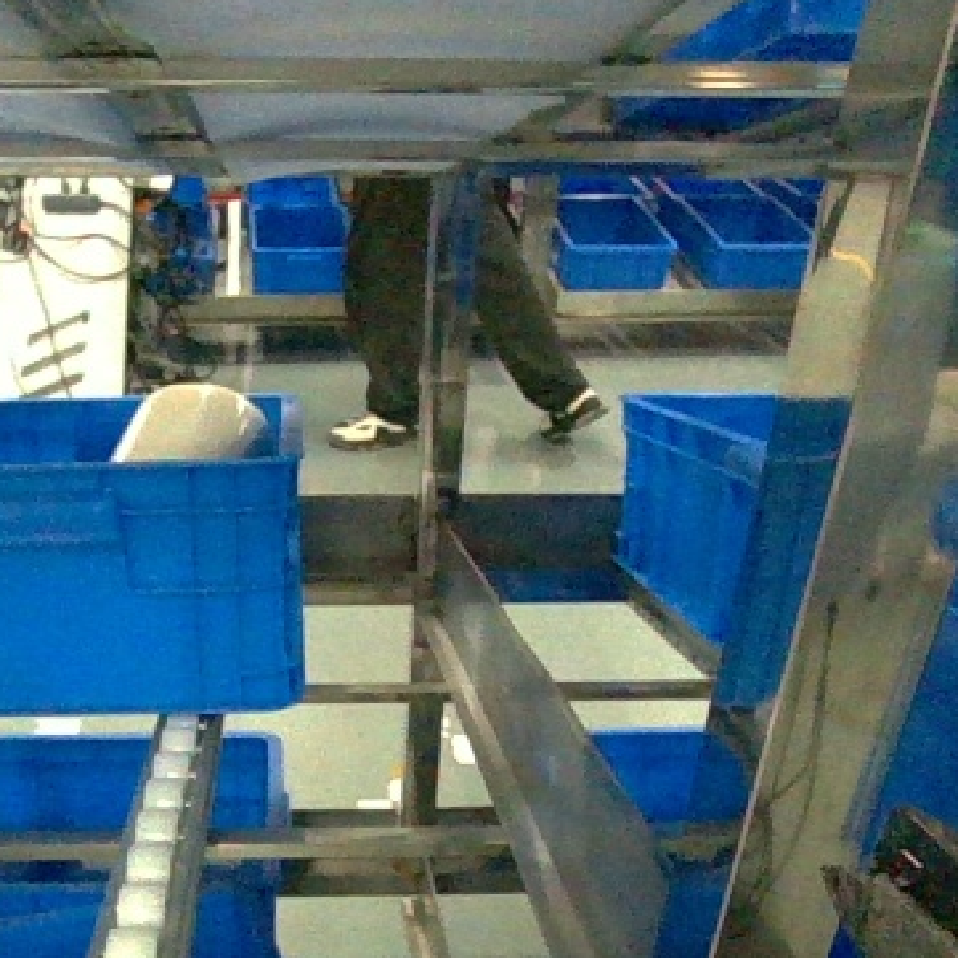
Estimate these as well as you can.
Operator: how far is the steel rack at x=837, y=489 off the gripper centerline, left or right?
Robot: right 114 mm
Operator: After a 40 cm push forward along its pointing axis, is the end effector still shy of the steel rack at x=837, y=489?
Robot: nope
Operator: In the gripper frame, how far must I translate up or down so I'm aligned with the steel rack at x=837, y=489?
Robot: down 33 mm
